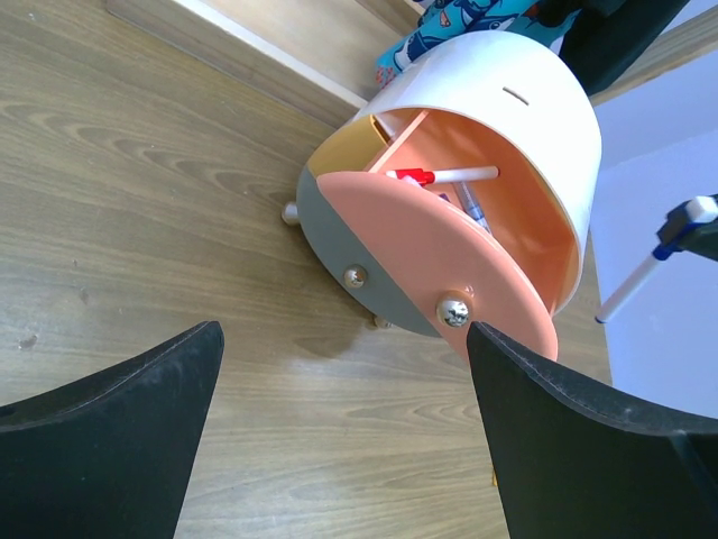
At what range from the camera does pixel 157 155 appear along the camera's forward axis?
15.00 inches

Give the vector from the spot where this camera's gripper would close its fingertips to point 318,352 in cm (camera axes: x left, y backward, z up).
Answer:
(3.8, -29.7, -5.9)

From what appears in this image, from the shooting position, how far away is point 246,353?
39.6cm

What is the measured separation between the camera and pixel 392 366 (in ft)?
1.663

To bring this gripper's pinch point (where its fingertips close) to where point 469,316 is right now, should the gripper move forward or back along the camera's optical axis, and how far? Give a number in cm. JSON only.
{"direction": "forward", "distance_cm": 12.3}

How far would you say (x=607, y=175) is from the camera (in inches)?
40.28

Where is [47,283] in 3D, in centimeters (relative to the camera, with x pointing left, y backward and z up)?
(22.4, -31.0, -0.6)

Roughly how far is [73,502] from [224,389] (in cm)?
31.5

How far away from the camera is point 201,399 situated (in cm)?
13.1

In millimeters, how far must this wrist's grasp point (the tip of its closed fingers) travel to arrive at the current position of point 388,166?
174

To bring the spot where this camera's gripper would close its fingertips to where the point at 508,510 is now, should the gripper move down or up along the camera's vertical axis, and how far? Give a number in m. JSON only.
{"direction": "down", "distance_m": 0.042}

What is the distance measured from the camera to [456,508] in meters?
0.525

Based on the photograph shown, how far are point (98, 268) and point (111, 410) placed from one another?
0.293m

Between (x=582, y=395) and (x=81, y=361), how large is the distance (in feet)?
1.106

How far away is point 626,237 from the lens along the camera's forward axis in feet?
3.149

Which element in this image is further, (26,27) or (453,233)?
(26,27)

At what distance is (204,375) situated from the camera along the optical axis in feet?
0.442

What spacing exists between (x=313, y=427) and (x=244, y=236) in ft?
0.640

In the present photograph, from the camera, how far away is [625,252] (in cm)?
95.5

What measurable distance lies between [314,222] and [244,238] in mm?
71

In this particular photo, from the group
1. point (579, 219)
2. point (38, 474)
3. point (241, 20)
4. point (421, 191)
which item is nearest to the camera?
point (38, 474)

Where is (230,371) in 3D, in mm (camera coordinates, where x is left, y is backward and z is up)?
(115, -383, -84)

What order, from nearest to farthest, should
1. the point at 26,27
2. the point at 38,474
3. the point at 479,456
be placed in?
the point at 38,474, the point at 26,27, the point at 479,456

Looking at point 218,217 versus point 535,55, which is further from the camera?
point 218,217

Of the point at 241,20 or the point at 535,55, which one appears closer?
the point at 535,55

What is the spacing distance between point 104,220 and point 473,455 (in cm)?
49.7

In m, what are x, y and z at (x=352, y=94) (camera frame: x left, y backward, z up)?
(0.010, -0.482, 0.198)
